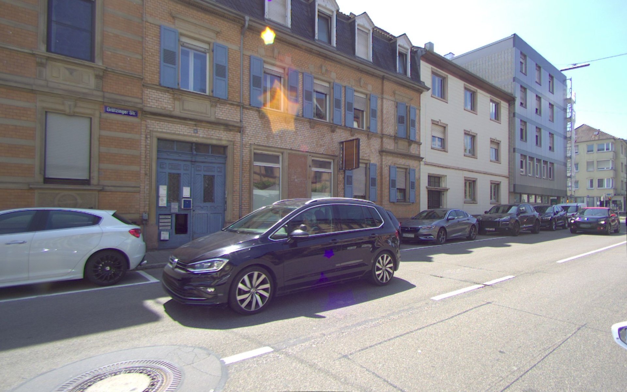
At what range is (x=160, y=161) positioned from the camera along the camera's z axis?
1026cm

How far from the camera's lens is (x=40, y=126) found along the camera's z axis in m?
8.28

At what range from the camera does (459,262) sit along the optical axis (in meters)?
8.06

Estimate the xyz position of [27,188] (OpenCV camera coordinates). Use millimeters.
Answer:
(-7277, -231, 8127)

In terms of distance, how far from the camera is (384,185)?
54.6 feet

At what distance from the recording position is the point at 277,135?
41.9 ft

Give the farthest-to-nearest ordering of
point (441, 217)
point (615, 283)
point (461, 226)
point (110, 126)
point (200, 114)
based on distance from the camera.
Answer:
point (461, 226)
point (441, 217)
point (200, 114)
point (110, 126)
point (615, 283)

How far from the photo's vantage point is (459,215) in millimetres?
14224

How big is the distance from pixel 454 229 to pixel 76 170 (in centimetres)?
1360

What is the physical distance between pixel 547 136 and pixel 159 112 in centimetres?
3544

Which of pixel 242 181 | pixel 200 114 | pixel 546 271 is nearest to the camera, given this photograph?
pixel 546 271

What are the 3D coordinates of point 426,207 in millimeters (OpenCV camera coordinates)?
(6429, 504, 18649)

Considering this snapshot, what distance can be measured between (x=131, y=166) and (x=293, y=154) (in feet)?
19.6

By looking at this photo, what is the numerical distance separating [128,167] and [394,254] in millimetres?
8009

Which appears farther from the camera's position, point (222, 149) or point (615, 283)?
point (222, 149)

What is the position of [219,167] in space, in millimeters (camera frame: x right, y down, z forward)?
(-3439, -1065, 11458)

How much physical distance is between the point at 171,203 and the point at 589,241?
15673 millimetres

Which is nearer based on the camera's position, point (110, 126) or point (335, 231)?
point (335, 231)

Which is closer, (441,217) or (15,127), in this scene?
(15,127)

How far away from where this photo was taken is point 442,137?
20374 millimetres

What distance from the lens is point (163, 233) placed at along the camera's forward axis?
1022 centimetres

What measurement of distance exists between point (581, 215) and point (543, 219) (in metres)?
2.36

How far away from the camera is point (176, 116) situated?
10.2 m
